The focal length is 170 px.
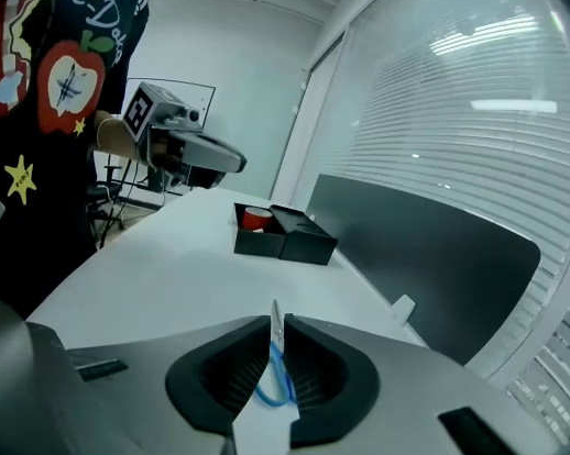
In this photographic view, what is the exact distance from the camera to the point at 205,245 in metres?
0.338

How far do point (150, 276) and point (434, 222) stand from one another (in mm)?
503

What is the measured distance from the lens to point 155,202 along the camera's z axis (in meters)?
2.002

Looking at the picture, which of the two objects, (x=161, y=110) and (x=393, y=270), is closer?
(x=161, y=110)

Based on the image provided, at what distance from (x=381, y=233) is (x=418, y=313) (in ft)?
0.668

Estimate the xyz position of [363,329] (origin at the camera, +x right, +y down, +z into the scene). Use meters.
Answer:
(0.137, 0.175, 0.245)

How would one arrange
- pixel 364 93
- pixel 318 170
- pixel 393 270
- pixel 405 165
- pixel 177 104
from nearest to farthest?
pixel 177 104, pixel 393 270, pixel 405 165, pixel 364 93, pixel 318 170

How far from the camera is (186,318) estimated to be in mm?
171

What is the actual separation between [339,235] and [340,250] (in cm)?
5.0

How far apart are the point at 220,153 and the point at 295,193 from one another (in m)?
0.980

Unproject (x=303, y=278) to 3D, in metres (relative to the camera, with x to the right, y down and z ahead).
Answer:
(0.039, 0.109, 0.344)

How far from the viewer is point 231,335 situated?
0.075 metres

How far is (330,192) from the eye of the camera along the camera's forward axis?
2.149ft

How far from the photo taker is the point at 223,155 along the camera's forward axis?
7.54 inches

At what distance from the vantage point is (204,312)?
0.622 feet

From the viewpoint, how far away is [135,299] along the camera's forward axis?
15.9cm

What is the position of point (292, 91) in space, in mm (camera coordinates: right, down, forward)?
(94, -1613, 1662)

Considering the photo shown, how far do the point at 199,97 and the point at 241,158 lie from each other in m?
2.057

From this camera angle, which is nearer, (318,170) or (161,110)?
(161,110)

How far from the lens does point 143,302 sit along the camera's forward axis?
16.1 centimetres

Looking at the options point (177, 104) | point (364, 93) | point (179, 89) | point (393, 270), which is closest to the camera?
point (177, 104)

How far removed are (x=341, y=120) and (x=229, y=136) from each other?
1462 millimetres

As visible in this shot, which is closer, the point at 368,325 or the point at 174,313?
the point at 174,313
